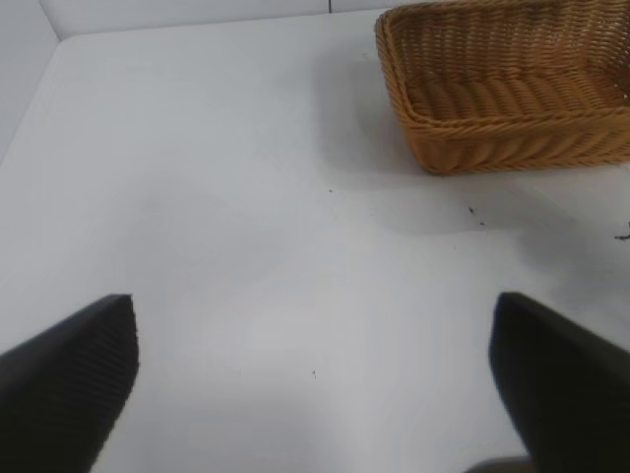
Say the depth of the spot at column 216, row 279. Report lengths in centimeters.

39.8

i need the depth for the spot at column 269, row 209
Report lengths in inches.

17.4

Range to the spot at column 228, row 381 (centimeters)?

34.8

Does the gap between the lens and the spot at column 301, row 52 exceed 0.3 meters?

Yes

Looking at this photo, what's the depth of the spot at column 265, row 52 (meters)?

0.590

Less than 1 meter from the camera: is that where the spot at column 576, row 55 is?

Yes

